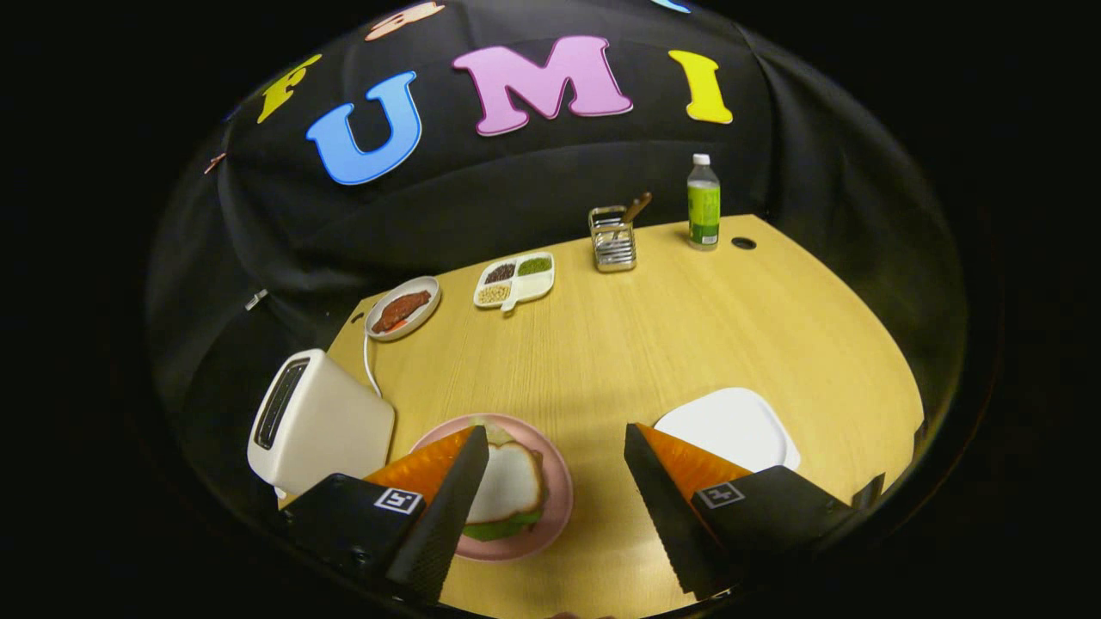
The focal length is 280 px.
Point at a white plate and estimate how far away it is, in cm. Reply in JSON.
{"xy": [426, 282], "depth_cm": 62.6}
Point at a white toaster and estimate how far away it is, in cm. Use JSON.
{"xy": [327, 407], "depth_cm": 21.8}
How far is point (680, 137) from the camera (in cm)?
50.6
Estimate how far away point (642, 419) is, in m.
0.279
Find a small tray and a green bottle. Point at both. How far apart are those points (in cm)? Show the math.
Small tray: pixel (525, 286), depth ≈ 50.8 cm
Green bottle: pixel (701, 179), depth ≈ 38.4 cm
Difference in the image plane ≈ 37.2 cm
Depth difference = 50.8 - 38.4 = 12.4 cm
Total distance = √(difference in the image plane² + depth difference²) = √(37.2² + 12.4²) = 39.2 cm
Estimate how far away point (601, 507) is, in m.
0.212
